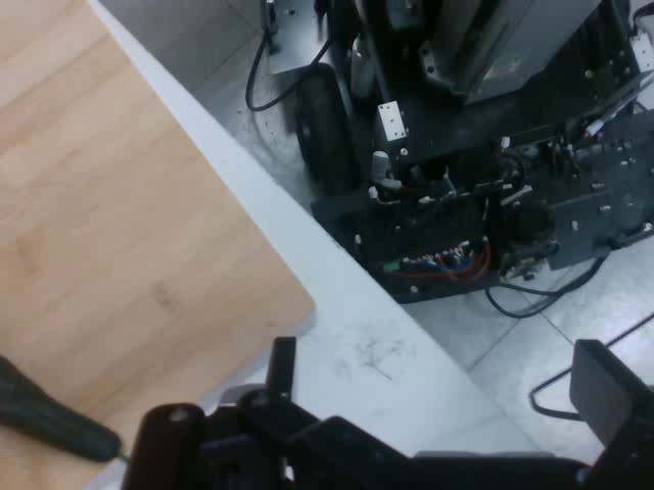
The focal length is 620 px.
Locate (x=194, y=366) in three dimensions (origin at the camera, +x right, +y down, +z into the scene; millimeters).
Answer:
(-74, 68, 343)

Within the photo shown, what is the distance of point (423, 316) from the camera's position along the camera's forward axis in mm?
1080

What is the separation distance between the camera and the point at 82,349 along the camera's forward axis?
0.347 m

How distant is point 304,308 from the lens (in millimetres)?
346

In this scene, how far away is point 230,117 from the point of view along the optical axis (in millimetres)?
1106

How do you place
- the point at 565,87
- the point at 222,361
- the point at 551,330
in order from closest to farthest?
the point at 222,361, the point at 565,87, the point at 551,330

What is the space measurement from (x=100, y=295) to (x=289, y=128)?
78.9 cm

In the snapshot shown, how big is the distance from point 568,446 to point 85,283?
37.39 inches

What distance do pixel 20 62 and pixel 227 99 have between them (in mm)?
760

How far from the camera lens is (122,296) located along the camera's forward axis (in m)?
0.350

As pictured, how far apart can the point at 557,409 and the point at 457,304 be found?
0.244 meters

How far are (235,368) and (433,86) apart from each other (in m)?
0.373

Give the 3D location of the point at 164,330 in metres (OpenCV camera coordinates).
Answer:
(-0.091, 0.048, 0.347)

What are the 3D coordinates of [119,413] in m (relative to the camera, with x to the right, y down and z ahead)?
(-0.114, 0.093, 0.342)

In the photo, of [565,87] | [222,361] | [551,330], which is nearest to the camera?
[222,361]

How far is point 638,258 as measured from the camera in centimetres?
109.8

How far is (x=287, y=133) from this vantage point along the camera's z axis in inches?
43.31

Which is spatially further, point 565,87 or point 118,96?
point 565,87

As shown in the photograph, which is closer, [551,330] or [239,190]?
[239,190]

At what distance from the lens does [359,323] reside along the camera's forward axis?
1.170ft

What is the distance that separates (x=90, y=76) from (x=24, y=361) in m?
0.168

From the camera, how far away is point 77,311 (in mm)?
350

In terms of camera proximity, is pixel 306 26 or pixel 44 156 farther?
pixel 306 26
